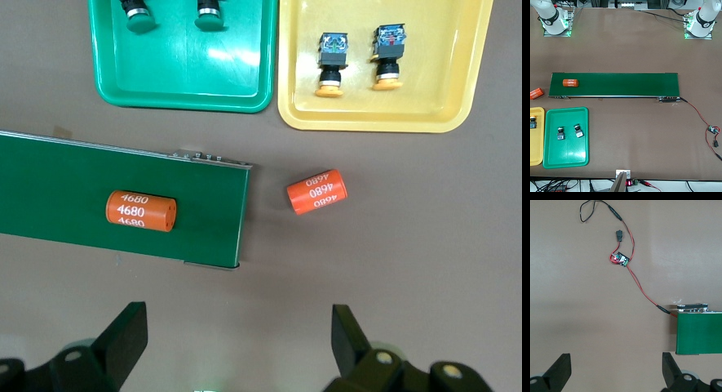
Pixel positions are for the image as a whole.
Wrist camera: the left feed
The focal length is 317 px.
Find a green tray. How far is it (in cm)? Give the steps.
Position in the image: (180, 90)
Edge pixels: (93, 56), (274, 56)
Span in pixels = 274 - 93 = 181 px
Physical span ≈ 25.2 cm
Depth = focal length × physical span / span in pixels = 317 × 25.2 / 181 = 44.1 cm
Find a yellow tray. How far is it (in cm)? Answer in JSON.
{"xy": [383, 113], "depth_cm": 45.8}
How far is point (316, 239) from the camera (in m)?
0.52
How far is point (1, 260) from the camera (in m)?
0.56
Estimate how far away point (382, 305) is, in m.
0.55
